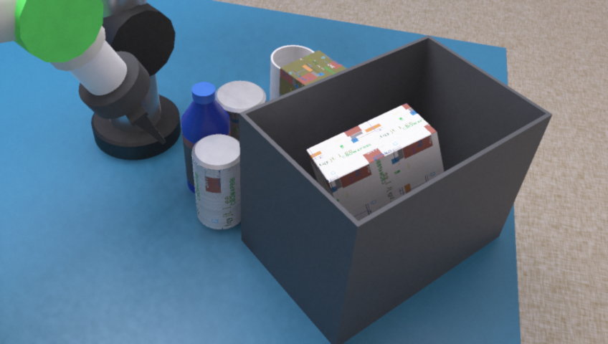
Query: I'd like the distance from the camera to pixel [481, 220]. Use centimeters. No need to be exact.
Result: About 78 cm.
Query: I'd like the distance from the camera to pixel [234, 159]. Use centimeters. No need to be exact.
Result: About 77 cm.
Query: I'd like the distance from the camera to the can at [217, 181]. Use centimeters. No need to be exact.
Result: About 77 cm.
Query: I'd like the distance from the camera to the box at [378, 160]. Use centimeters. No need to be exact.
Result: About 66 cm.
Query: I'd like the distance from the camera to pixel [147, 29]. Use centimeters. No need to be exact.
Result: About 81 cm.
Query: I'd like the distance from the camera to pixel [368, 7]. Use centimeters. No need to be exact.
Result: About 279 cm.
Query: Which is further into the scene, pixel [565, 12] or pixel [433, 122]?
Result: Pixel [565, 12].
Query: Does pixel [519, 261] fall at a range of less than 100 cm from the camera? Answer yes or no.
Result: No.
